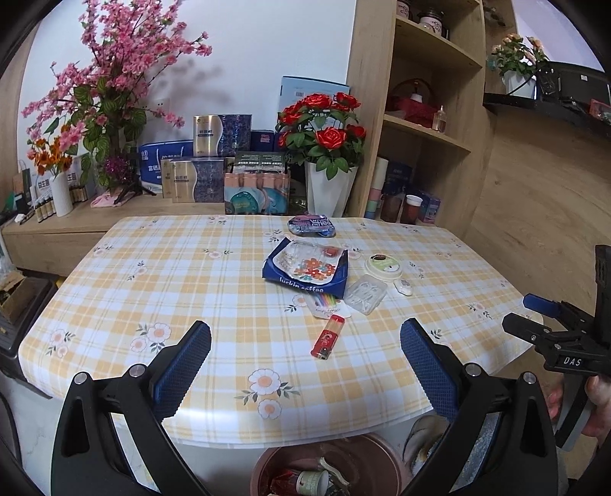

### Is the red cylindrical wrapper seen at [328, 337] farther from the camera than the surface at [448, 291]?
No

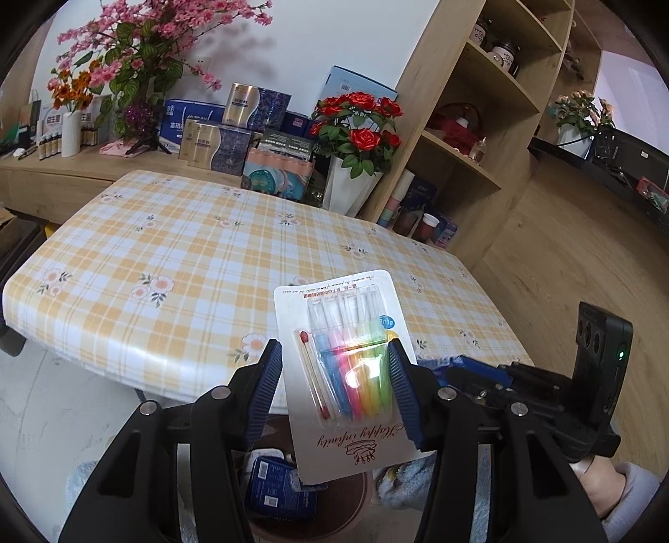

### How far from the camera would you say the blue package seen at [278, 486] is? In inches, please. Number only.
14.9

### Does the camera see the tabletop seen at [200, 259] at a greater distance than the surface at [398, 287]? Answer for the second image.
No

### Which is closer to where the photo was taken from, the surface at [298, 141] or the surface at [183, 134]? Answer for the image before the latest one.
surface at [298, 141]

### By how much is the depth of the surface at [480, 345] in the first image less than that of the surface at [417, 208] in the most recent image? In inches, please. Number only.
30.7

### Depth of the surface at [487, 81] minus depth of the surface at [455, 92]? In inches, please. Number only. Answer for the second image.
-7.1

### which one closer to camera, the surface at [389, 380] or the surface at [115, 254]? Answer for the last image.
surface at [389, 380]

